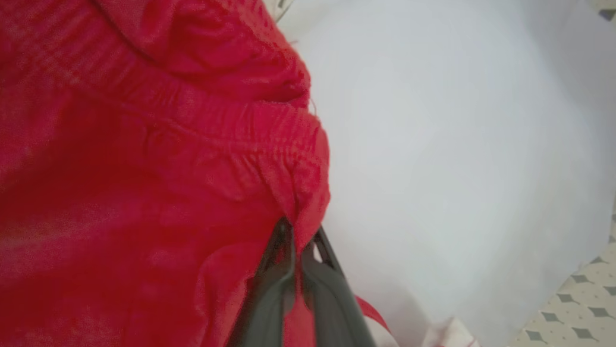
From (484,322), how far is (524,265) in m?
0.038

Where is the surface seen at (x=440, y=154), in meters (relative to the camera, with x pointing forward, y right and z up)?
(0.162, 0.071, 0.010)

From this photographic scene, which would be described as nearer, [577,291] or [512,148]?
[577,291]

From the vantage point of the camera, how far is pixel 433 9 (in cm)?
15.6

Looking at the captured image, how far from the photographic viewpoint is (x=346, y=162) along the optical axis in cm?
15.9

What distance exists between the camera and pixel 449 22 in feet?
0.513

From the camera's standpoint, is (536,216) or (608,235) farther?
(536,216)

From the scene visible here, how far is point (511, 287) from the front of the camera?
6.10 inches

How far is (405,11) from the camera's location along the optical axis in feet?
0.520

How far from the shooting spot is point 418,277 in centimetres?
15.7

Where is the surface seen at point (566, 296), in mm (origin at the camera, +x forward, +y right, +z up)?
(135, 123, -58)

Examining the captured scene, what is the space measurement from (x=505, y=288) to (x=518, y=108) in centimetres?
9.7

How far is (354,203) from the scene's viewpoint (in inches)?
6.21

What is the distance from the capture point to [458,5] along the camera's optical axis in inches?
6.05

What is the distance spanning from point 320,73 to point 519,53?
101 mm

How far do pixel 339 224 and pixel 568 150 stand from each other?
0.423 ft

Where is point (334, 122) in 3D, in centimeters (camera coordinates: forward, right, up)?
(16.0, 1.4, 2.7)

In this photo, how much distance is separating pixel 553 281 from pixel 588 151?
0.072 metres

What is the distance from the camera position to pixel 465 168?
0.532 feet

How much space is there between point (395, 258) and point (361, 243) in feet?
0.066
